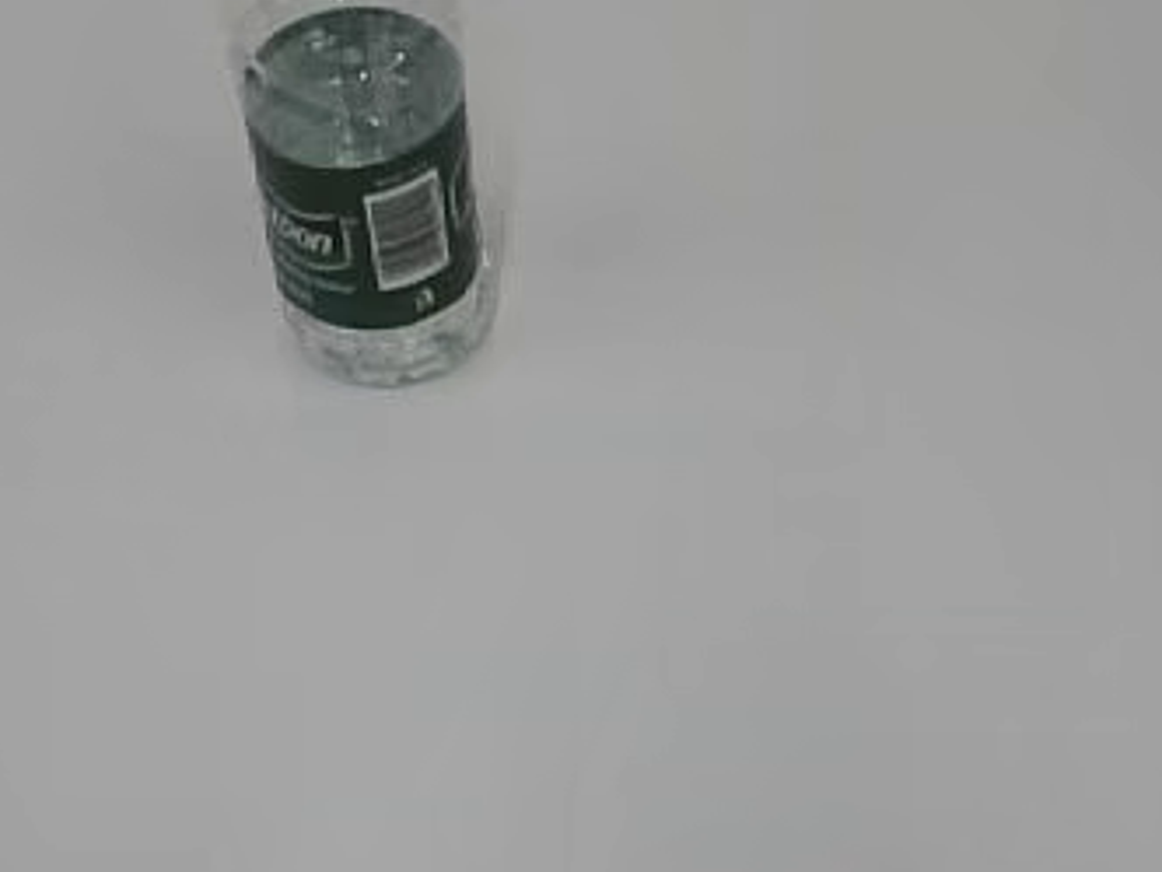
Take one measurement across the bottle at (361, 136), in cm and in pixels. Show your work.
Actual size ≈ 5.1 cm
Edges: (254, 152), (468, 121)
Apparent size = √((468 - 254)² + (152 - 121)²) = 216 px
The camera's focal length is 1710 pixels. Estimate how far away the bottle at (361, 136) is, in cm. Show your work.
Depth = focal length × actual size / apparent size = 1710 × 5.1 / 216 = 40.4 cm
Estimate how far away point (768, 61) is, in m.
0.551
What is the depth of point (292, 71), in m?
0.389
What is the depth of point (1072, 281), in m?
0.486
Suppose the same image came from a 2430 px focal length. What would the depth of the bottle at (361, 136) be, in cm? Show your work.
Depth = focal length × actual size / apparent size = 2430 × 5.1 / 216 = 57.4 cm
